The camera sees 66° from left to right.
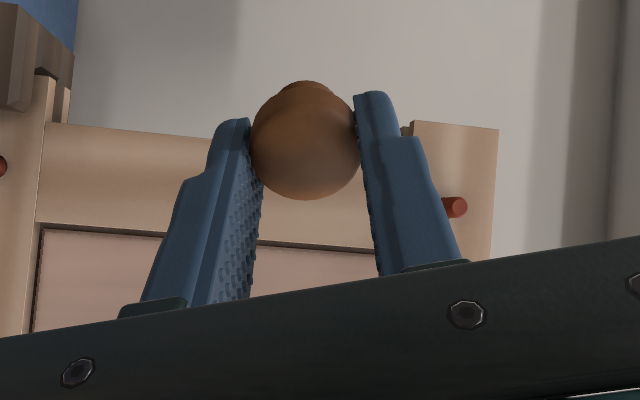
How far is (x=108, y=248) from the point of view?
0.743 feet

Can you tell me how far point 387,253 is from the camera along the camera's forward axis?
0.089 metres

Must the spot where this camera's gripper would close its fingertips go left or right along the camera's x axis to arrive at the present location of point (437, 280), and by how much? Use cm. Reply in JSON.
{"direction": "right", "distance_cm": 1.9}

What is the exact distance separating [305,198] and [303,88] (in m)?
0.032

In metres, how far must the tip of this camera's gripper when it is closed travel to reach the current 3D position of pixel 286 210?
0.087

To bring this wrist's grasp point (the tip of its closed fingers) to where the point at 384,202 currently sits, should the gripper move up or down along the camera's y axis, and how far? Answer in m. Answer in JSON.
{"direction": "down", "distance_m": 0.021}

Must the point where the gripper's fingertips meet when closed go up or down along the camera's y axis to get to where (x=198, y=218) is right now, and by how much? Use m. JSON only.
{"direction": "down", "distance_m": 0.024}

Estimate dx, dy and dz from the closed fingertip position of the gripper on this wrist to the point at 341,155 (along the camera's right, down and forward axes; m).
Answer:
(0.010, 0.008, -0.017)

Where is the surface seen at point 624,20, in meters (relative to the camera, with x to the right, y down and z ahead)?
(0.323, -0.190, 0.523)

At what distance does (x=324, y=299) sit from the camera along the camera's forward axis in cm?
6.6

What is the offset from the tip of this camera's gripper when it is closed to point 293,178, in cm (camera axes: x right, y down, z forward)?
(-0.3, 1.4, -1.3)

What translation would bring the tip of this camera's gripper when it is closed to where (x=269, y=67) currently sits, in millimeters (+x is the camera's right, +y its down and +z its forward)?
(-45, -108, 326)

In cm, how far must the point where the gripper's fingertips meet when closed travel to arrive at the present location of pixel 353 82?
35.2

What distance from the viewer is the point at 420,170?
0.348ft

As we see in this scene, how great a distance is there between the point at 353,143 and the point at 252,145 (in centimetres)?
2.8

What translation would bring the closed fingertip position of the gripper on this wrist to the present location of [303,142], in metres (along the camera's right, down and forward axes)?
(0.000, 0.005, -0.020)

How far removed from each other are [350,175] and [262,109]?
3.1cm

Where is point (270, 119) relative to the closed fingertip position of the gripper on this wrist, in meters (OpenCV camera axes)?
(-0.009, -0.001, -0.021)

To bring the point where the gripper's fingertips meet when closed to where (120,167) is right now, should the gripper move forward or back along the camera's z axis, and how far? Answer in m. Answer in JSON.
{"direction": "forward", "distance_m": 0.073}

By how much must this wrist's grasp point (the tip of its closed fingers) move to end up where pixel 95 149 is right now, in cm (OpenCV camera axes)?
(-9.8, -0.3, 7.2)
